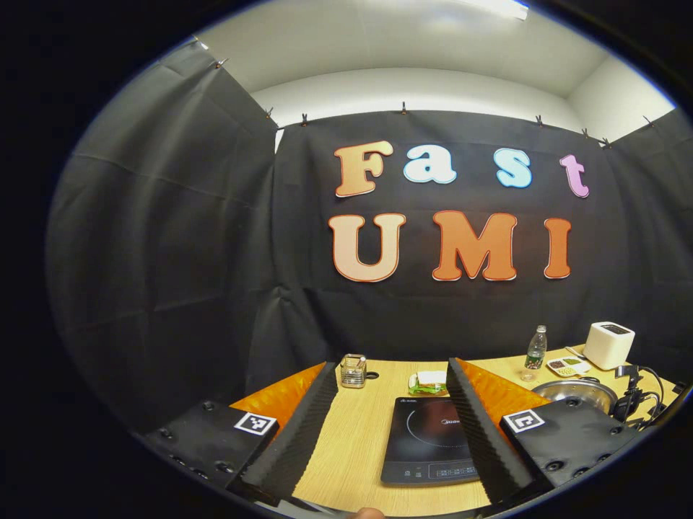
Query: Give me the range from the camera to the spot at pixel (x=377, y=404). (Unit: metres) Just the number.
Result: 0.530
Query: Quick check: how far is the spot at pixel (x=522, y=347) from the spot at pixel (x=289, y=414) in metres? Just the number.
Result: 1.049
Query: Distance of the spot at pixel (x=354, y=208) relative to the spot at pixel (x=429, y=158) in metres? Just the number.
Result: 0.409
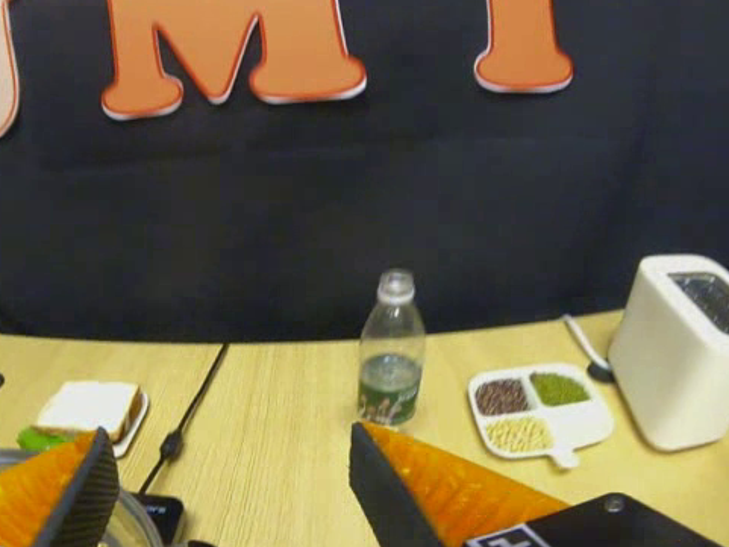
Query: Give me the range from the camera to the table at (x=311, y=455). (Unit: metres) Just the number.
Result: 0.476
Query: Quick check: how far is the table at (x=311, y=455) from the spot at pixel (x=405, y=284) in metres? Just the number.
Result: 0.230
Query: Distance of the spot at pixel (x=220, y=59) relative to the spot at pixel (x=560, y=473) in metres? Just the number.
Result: 0.664
